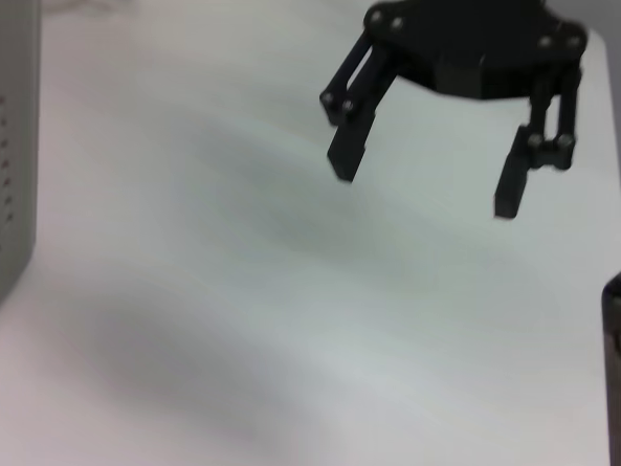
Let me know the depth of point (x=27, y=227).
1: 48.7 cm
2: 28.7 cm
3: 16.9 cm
2: 28.7 cm
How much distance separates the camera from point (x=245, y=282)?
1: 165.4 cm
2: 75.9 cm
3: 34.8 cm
3: 34.8 cm
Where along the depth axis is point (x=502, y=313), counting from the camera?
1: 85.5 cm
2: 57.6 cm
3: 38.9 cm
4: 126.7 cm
3: 38.9 cm
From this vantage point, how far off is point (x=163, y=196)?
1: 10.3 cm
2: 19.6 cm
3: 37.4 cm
3: 37.4 cm
